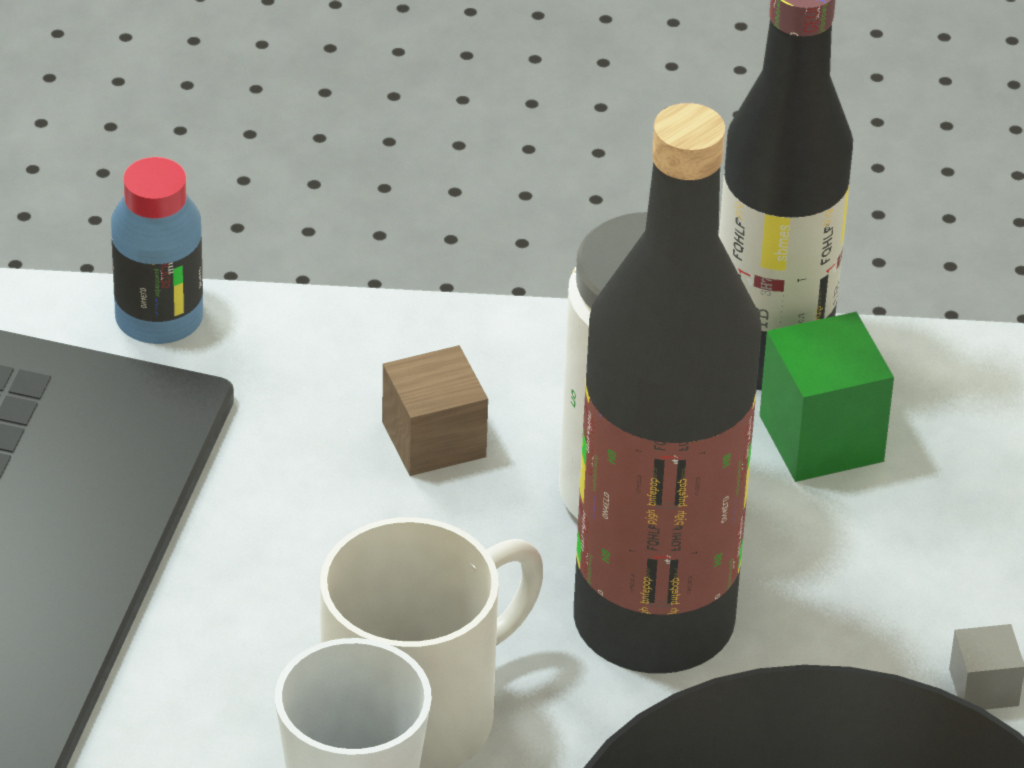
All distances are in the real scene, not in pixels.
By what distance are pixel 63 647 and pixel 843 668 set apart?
357mm

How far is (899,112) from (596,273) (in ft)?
4.904

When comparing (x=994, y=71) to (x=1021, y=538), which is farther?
(x=994, y=71)

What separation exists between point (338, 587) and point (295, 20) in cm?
159.3

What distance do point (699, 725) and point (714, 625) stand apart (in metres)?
0.071

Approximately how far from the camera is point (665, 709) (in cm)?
211.4

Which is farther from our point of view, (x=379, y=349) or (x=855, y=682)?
(x=379, y=349)

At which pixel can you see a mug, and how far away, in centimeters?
(437, 606), 216.6 centimeters

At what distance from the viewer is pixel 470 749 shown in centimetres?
214.2

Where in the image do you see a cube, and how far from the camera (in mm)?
[987, 666], 2160 mm

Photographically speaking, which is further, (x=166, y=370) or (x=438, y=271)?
(x=438, y=271)

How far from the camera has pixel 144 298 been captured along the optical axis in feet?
7.596

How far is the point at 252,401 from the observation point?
2.309m

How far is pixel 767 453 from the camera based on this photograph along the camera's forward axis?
90.29 inches

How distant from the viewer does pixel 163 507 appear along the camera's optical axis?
223.9 cm

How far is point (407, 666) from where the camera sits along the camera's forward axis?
6.740 ft

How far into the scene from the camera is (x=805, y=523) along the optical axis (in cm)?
226.0

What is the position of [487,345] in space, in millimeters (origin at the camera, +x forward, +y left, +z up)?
(2342, 12, 19)

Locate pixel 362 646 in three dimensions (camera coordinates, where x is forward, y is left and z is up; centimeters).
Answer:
(206.1, 6.5, -11.4)
